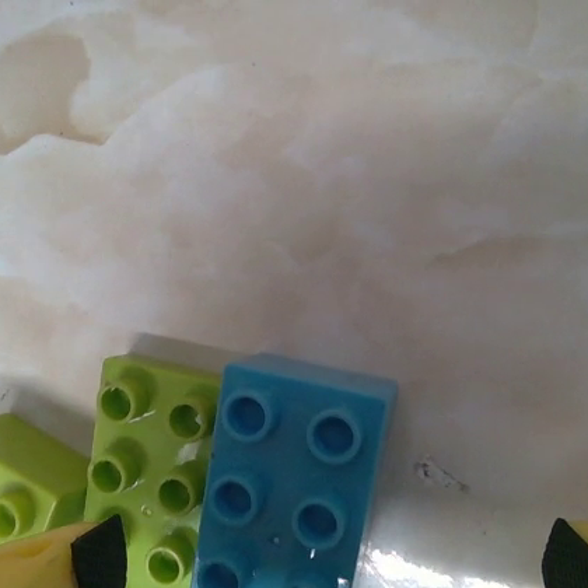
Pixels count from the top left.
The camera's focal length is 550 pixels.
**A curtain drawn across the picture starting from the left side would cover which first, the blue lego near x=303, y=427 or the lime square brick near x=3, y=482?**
the lime square brick

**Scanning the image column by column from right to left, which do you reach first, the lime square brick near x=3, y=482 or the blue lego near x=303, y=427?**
the blue lego

